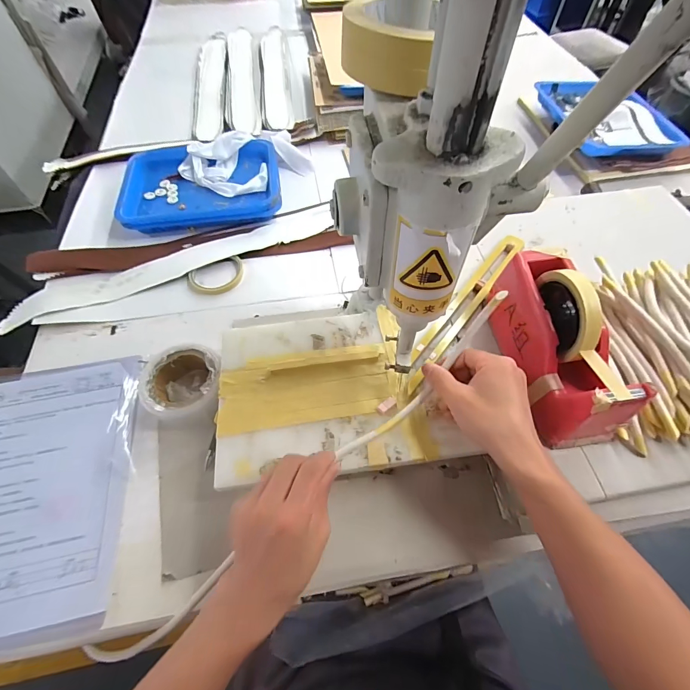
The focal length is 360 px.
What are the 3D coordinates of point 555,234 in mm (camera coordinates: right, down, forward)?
(322, -169, 549)

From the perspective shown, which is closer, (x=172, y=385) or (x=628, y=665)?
(x=628, y=665)

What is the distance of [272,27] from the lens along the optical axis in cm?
106.5

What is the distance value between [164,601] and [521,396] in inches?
16.03

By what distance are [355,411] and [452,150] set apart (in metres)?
0.283

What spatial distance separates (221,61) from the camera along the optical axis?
92.5 centimetres

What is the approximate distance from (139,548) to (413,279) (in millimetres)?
399

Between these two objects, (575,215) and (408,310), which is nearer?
(408,310)

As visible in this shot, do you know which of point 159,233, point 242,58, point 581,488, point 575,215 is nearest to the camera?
point 581,488

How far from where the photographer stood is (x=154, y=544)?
0.389 m

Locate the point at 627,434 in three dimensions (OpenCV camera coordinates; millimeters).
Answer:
(292, 92, 372)

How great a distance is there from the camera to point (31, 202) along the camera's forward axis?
4.881 feet

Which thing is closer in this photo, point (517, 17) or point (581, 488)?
point (517, 17)

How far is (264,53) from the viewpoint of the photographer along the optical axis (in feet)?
3.151

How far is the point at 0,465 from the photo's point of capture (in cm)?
42.9

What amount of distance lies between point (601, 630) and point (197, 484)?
0.408 m

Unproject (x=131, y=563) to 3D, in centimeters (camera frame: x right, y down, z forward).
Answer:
(-22.4, 23.0, 37.8)

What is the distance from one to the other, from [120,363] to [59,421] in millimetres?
99

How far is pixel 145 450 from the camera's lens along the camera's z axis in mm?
442

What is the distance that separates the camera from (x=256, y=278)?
1.930 feet

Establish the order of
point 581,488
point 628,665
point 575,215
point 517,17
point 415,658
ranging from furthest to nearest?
point 575,215
point 415,658
point 581,488
point 628,665
point 517,17

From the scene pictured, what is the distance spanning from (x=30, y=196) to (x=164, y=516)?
5.728 ft

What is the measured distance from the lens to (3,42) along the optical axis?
1.431 metres
